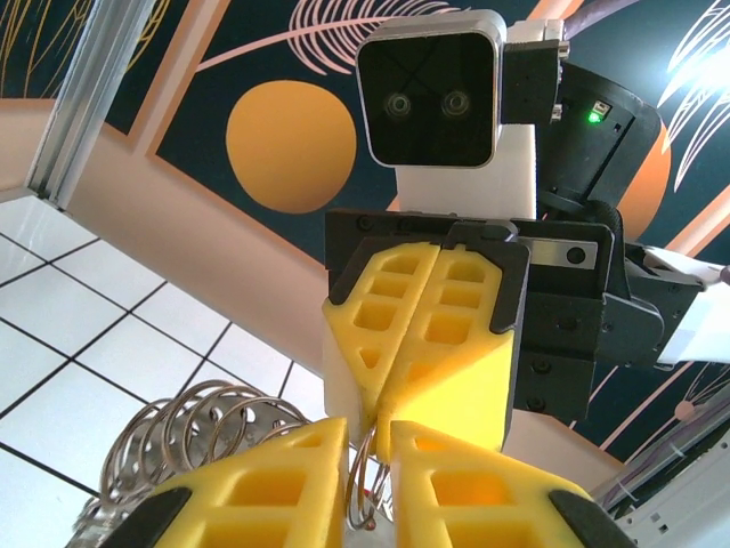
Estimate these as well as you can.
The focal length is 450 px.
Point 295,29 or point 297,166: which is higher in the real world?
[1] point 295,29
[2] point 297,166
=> 1
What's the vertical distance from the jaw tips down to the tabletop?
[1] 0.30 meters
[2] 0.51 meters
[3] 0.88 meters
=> 1
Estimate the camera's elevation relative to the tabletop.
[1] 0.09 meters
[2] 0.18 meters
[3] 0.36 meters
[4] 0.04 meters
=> 3
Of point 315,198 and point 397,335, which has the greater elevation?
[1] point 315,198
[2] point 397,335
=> 2
